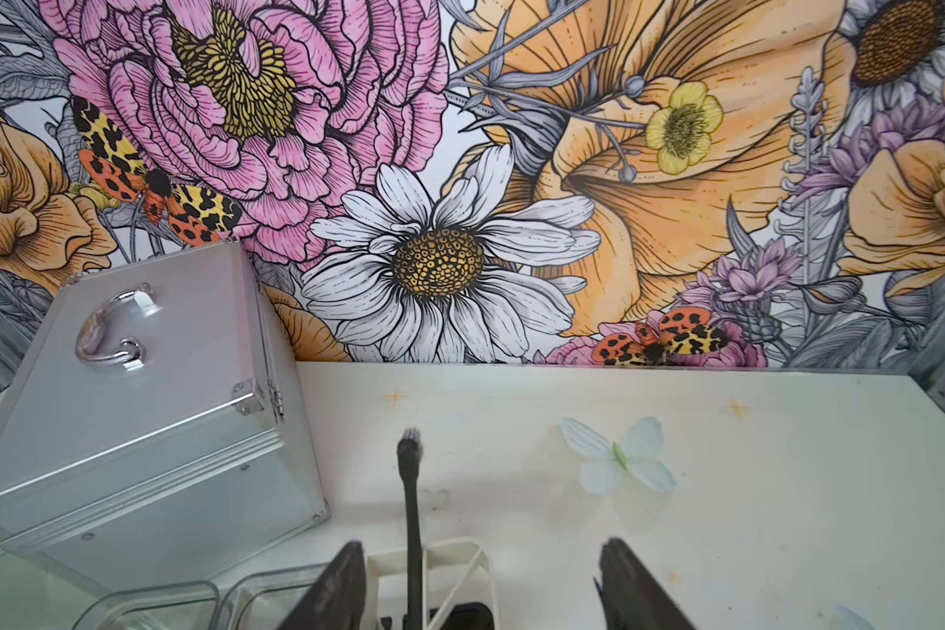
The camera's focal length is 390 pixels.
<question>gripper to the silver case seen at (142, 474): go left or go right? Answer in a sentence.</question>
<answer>Horizontally, the silver case is offset from the gripper to the left.</answer>
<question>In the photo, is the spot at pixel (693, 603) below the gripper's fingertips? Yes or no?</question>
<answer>Yes.</answer>
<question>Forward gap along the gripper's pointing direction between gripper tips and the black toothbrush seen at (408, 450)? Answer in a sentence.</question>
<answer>The gripper's remaining advance to be level with the black toothbrush seen at (408, 450) is 0.082 m.</answer>
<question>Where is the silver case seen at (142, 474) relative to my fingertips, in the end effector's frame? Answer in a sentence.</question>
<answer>Using the gripper's own axes, the move from the fingertips to the silver case seen at (142, 474) is 0.218 m to the left, 0.101 m down and 0.122 m forward.</answer>
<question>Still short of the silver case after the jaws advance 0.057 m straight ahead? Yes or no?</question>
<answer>yes</answer>
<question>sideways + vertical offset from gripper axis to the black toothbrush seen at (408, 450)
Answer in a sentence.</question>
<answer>The sideways and vertical offset from the gripper's axis to the black toothbrush seen at (408, 450) is 0.037 m to the left and 0.044 m down.</answer>
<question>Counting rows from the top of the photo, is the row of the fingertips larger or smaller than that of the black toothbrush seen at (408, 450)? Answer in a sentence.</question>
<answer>The row number is larger for the fingertips.</answer>
